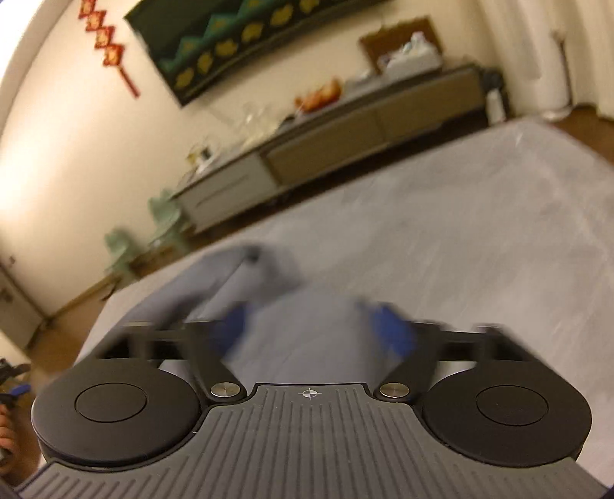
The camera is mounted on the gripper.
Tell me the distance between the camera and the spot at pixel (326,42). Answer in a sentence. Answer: Relative to the camera, the spot at pixel (326,42) sits at a depth of 139 cm.
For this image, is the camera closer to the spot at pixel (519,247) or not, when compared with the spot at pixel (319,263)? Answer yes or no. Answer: Yes
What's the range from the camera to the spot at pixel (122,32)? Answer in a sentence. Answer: In this image, the depth of the spot at pixel (122,32) is roughly 124 cm.
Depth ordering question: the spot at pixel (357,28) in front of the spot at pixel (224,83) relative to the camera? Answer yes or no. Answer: Yes
